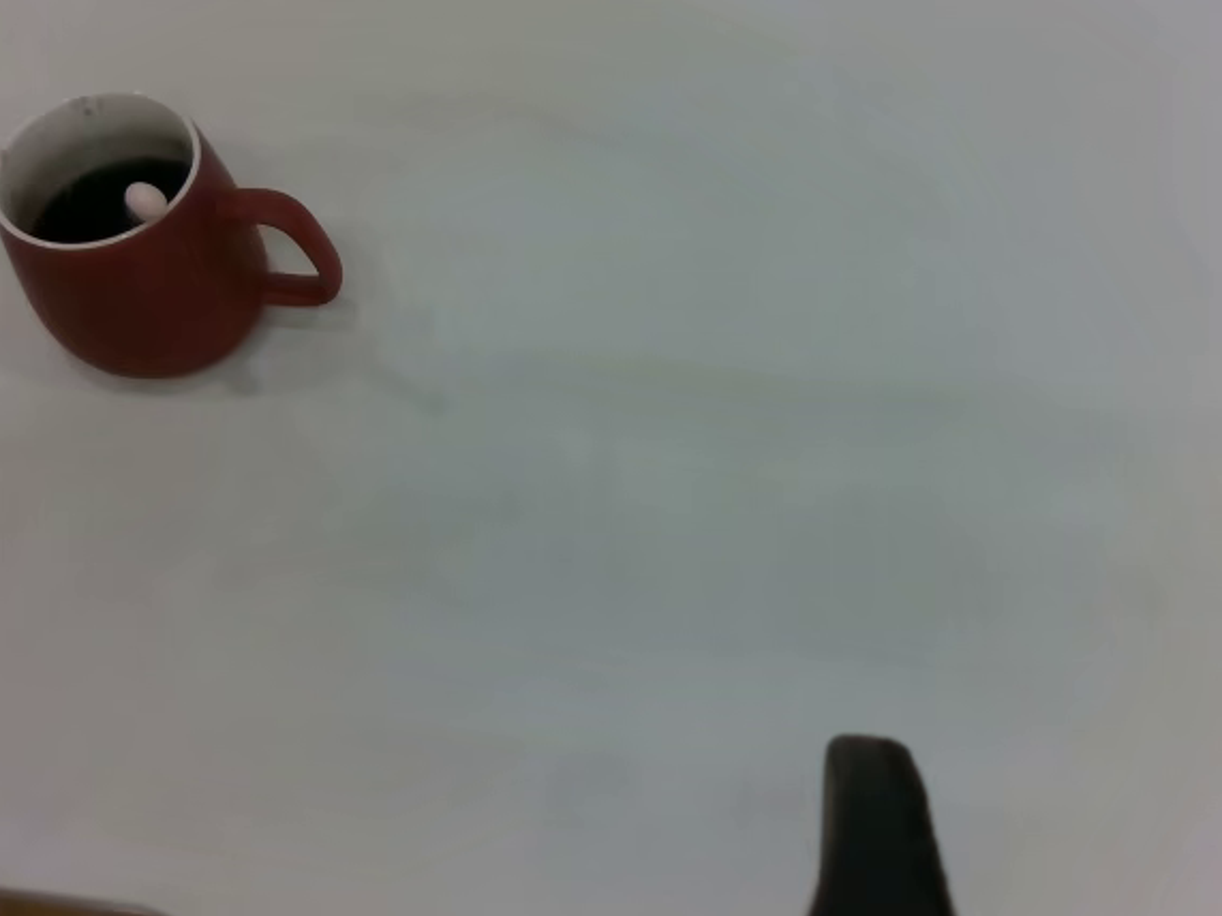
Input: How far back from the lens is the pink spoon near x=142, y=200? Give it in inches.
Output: 21 in.
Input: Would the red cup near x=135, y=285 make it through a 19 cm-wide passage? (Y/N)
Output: Y.
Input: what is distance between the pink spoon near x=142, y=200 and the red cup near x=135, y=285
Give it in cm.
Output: 4 cm.
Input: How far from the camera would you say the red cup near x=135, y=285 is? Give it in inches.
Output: 20 in.
